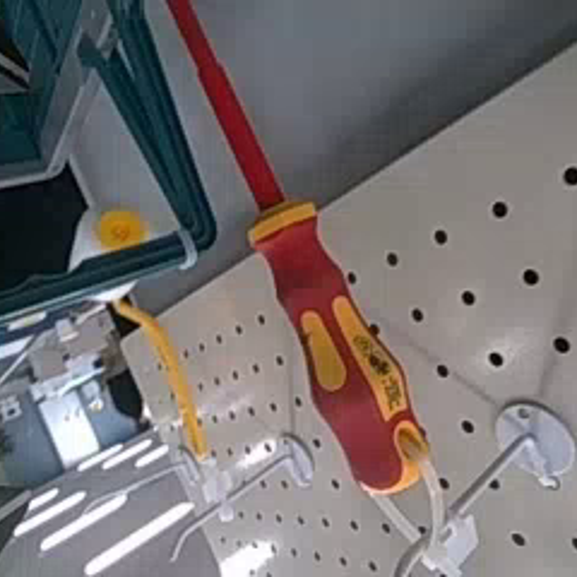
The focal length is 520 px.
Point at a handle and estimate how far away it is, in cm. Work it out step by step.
Pixel: (357, 373)
Edges: (270, 210), (408, 485)
Size in pixels = √((408 − 270)² + (485 − 210)²) = 308 px
Real size ≈ 9.6 cm
Depth = focal length × real size ÷ size in pixels = 520 × 9.6 ÷ 308 = 16.2 cm
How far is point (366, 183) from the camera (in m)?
0.245
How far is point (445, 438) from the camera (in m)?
0.255
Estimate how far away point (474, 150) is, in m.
0.203
